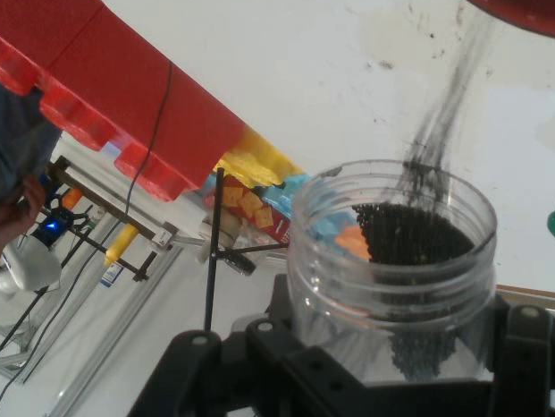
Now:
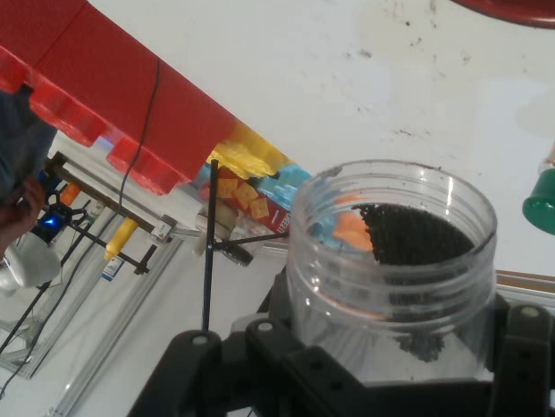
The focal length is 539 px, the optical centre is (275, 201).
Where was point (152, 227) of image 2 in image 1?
[153, 234]
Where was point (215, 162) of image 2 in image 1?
[221, 170]
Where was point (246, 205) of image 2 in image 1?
[250, 214]
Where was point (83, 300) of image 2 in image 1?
[80, 305]
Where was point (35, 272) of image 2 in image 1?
[35, 276]
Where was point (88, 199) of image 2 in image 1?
[90, 204]
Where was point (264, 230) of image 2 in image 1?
[267, 240]
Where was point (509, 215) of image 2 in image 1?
[522, 230]
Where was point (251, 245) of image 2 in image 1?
[254, 254]
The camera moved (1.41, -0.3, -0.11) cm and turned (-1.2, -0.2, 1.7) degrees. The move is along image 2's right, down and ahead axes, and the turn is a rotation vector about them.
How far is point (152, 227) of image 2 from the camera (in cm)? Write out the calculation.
In image 1: (153, 234)
Lens distortion: small
Without the rotation = (153, 234) rotated by (1.2, 0.2, -1.7) degrees = (156, 226)
Shift in x = 156 − 152 = 4 px, too small to triangulate
Depth by eye ≈ 210.1 cm
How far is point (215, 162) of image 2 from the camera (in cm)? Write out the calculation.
In image 1: (221, 170)
Lens distortion: small
Without the rotation = (221, 170) rotated by (1.2, 0.2, -1.7) degrees = (222, 160)
Shift in x = 222 − 215 = 7 px, too small to triangulate
Depth by eye ≈ 111.9 cm
